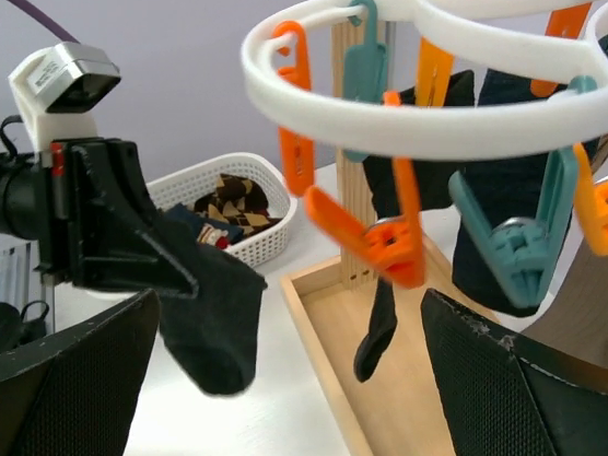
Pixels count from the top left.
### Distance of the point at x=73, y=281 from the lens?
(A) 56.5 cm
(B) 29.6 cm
(B)

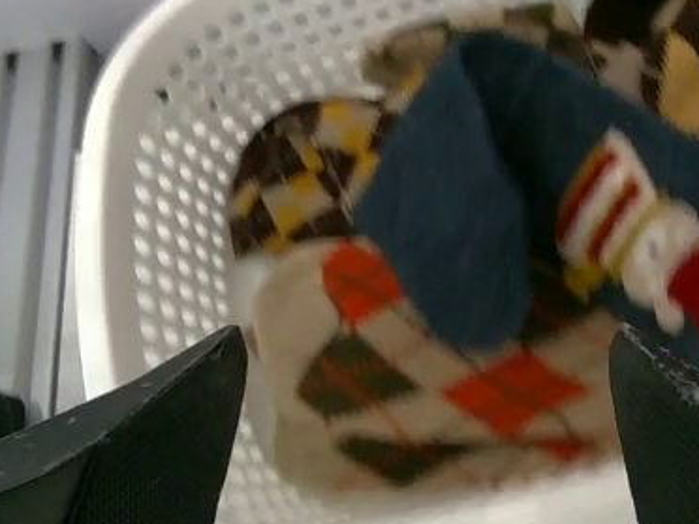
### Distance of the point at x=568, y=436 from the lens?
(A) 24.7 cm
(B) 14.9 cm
(A)

